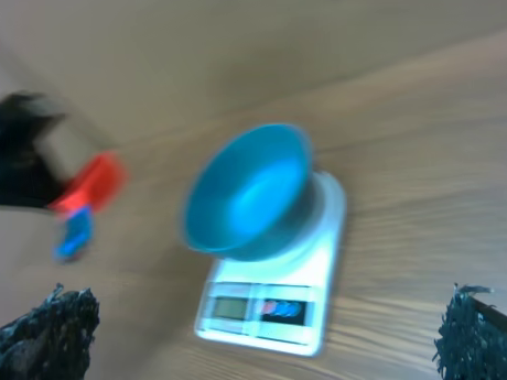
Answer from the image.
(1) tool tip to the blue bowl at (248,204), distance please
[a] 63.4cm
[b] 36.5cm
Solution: b
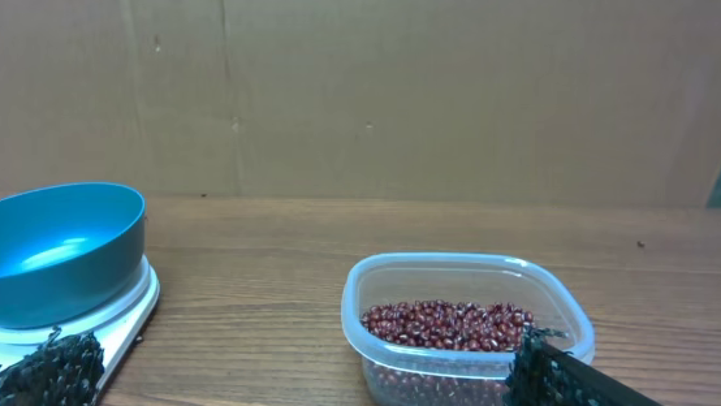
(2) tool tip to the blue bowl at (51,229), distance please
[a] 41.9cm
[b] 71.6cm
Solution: a
